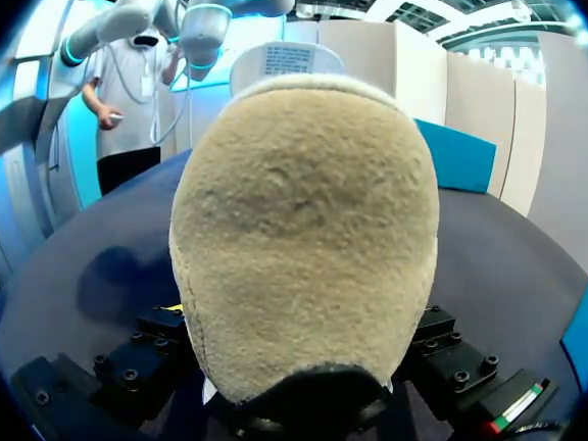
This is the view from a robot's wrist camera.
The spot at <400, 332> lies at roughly 47 millimetres from the camera.
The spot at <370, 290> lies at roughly 45 millimetres from the camera.
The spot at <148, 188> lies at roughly 350 millimetres from the camera.
